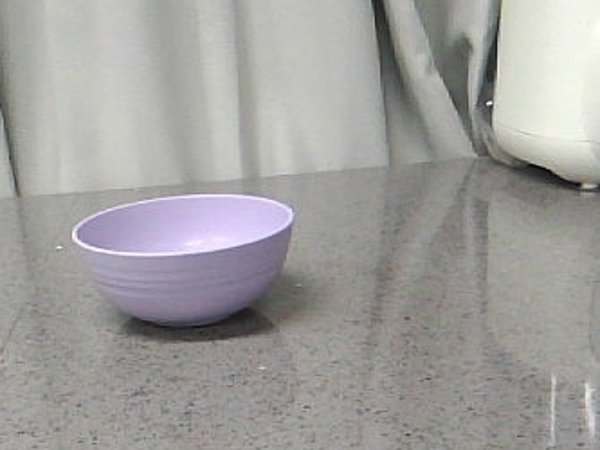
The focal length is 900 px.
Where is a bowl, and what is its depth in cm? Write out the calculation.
Position in the image: (177, 260)
Opposite edges: (85, 260), (283, 260)
Size in the image = 283 - 85 = 198 px
Real size ~ 11.2 cm
Depth = focal length * real size / size in the image = 900 * 11.2 / 198 = 50.9 cm
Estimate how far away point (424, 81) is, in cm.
88.7
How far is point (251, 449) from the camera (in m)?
0.395
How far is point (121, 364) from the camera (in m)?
0.494
